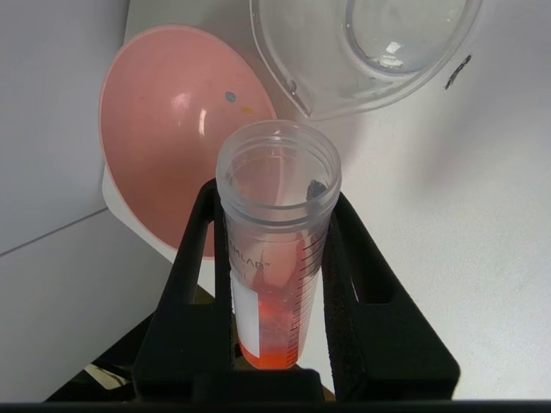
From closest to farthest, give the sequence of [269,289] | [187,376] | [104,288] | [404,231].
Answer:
[187,376]
[269,289]
[404,231]
[104,288]

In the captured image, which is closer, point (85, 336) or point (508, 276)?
point (508, 276)

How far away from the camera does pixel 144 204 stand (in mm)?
277

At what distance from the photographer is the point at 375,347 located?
0.232 feet

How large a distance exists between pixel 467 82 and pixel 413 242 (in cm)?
10.6

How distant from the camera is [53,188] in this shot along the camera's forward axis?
1.114ft

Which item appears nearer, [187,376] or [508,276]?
[187,376]

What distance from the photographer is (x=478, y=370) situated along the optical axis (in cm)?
27.6

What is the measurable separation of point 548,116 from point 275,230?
18.6 cm

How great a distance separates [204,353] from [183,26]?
18.0cm

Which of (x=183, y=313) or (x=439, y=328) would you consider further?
(x=439, y=328)

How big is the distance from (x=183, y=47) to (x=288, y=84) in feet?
0.258

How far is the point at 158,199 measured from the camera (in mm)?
284

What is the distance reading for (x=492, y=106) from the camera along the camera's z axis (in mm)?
216

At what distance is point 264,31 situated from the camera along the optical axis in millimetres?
259

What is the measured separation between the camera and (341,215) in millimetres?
109

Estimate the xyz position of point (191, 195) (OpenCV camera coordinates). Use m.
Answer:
(-0.068, -0.009, 0.296)

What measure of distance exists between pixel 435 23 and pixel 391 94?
0.143ft

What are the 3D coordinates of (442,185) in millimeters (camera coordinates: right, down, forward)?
(104, -13, 243)

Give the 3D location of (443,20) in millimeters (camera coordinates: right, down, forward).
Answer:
(91, -102, 210)

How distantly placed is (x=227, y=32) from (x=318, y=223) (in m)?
0.219

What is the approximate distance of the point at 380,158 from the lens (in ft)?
0.836

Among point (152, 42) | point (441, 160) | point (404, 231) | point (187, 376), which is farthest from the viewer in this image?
point (404, 231)
